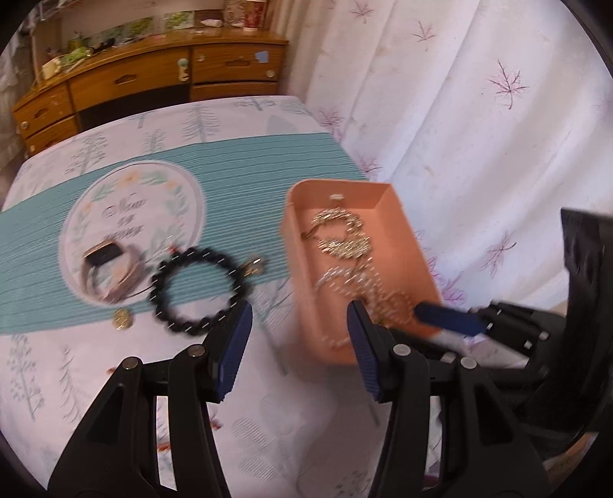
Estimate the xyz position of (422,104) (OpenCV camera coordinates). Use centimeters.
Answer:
(22.4, -25.2, 34.0)

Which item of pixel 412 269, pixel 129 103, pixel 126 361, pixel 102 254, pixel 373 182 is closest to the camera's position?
pixel 126 361

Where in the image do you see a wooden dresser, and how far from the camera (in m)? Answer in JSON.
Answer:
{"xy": [153, 76], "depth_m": 0.546}

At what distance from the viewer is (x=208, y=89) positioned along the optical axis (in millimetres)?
693

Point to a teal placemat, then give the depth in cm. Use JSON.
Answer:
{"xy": [249, 169], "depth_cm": 29.3}

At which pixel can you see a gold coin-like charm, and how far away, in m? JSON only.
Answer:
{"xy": [122, 318], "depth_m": 0.158}

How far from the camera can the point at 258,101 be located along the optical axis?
1.341 ft

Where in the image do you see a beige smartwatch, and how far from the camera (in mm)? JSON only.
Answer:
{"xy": [111, 268], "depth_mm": 182}

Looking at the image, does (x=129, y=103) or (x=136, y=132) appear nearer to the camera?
(x=136, y=132)

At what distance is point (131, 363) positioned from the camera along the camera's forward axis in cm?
6.1

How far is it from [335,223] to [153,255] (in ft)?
0.66

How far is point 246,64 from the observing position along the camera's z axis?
66.1 centimetres

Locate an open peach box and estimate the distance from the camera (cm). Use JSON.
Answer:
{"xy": [405, 237], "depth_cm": 24.0}

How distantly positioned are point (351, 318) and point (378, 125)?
1.569 ft

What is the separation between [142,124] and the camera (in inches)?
12.20

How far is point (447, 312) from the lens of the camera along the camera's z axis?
14.4cm

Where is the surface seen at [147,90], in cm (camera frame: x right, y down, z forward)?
(-55.0, -54.1, 57.9)

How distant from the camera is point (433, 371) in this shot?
0.06m

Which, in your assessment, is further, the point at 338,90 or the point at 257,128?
the point at 338,90

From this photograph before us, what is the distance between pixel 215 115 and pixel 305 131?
16.3cm

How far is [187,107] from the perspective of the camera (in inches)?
14.04

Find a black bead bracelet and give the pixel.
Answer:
(195,287)

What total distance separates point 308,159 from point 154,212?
0.22 m
